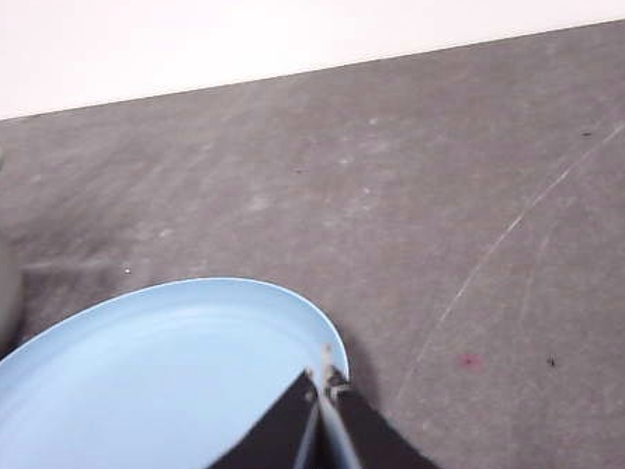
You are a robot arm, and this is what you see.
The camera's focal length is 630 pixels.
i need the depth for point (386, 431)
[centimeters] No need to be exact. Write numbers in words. Ten centimetres.
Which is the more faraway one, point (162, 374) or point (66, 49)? Point (66, 49).
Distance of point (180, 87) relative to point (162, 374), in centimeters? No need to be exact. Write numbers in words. Fifty-seven centimetres.
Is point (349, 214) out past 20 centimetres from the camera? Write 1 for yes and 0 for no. 1
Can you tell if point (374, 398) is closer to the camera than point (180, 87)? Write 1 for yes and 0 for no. 1
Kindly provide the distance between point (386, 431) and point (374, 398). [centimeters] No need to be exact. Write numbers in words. Twenty centimetres.
